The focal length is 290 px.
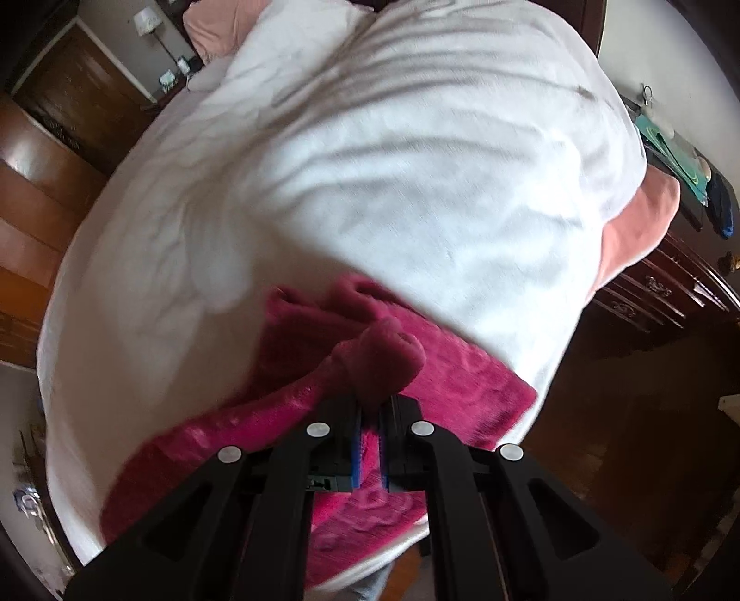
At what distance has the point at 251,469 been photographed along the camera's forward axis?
65 millimetres

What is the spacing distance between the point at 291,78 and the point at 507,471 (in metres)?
0.570

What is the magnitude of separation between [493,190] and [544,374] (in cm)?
19.8

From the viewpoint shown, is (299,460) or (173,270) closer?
(299,460)

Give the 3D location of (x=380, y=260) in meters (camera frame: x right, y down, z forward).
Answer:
(0.010, -0.032, 0.206)

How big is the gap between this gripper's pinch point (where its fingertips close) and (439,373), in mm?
78

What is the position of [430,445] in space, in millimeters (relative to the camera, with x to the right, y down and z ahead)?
(17, 38, 69)

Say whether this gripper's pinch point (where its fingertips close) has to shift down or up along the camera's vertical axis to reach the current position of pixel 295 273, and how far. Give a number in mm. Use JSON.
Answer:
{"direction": "up", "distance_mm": 63}

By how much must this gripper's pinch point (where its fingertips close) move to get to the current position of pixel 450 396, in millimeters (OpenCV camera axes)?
(59, 28, 62)

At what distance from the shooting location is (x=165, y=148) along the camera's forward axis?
0.382 m

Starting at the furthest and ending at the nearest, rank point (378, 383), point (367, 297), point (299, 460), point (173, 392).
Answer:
1. point (173, 392)
2. point (367, 297)
3. point (378, 383)
4. point (299, 460)

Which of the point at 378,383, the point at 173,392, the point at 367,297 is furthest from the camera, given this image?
the point at 173,392

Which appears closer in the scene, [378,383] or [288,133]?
[378,383]

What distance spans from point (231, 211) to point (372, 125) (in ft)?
0.527

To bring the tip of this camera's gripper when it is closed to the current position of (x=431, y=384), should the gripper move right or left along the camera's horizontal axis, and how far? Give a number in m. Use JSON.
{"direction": "right", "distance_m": 0.043}

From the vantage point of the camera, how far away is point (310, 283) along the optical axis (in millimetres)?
222

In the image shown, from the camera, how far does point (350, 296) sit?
182 mm

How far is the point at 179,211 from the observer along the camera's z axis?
1.109ft

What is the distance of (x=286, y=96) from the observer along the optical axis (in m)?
0.355

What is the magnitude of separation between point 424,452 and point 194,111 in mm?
641

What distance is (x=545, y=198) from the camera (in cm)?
20.3

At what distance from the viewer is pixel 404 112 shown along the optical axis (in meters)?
0.202

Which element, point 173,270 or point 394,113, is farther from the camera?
point 173,270

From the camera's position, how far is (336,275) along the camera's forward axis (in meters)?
0.214

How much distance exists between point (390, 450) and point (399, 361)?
0.033 m

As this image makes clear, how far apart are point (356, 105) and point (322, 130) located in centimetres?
4.1

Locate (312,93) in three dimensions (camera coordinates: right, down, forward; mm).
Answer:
(-75, -299, 318)
